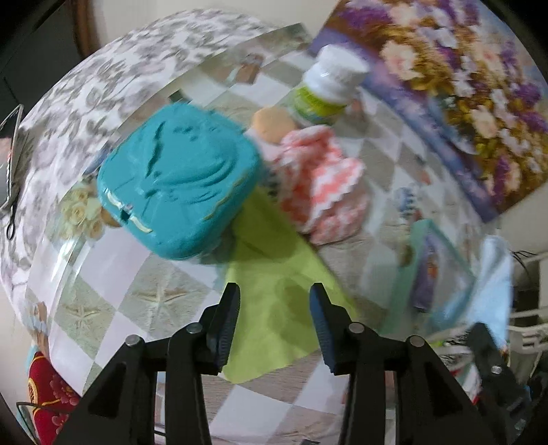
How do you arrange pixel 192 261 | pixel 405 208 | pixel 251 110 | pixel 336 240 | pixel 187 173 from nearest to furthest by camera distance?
pixel 187 173 < pixel 192 261 < pixel 336 240 < pixel 251 110 < pixel 405 208

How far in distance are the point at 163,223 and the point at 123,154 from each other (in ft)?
0.160

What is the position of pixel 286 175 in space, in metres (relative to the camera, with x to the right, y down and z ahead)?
(0.011, -0.050, 0.170)

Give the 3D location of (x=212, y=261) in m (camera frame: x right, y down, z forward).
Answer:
(-0.052, 0.023, 0.173)

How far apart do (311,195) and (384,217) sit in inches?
4.94

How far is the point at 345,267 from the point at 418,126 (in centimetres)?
34.3

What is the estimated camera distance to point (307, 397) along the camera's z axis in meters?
0.162

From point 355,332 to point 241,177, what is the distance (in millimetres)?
88

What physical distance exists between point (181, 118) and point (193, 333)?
111mm

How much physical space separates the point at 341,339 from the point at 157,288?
15.0 cm

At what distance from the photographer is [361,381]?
0.049 meters

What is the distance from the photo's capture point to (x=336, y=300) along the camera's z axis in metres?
0.191

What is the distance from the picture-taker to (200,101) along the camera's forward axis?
0.202 meters

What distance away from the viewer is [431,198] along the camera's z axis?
27.1 centimetres

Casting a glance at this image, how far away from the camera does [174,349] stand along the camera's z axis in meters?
0.062

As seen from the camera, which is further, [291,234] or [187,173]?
[291,234]

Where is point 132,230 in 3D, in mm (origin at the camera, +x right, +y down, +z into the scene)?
(-67, -2, 84)

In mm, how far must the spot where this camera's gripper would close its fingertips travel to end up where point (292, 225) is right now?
71

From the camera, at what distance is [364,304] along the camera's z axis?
0.200 meters

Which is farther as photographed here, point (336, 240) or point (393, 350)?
point (336, 240)

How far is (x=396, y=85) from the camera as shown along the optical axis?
10.47 inches

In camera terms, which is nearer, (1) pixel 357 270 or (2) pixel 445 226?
(1) pixel 357 270

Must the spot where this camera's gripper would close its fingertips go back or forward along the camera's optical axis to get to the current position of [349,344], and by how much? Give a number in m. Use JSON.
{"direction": "back", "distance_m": 0.060}

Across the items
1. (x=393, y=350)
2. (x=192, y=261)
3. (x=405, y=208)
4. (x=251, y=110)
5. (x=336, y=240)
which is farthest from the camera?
(x=405, y=208)

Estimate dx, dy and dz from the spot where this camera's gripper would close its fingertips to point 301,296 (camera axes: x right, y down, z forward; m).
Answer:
(0.026, 0.021, 0.053)

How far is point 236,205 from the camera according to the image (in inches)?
4.07

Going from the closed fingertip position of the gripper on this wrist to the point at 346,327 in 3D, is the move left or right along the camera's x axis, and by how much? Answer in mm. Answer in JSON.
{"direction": "right", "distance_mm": 31}
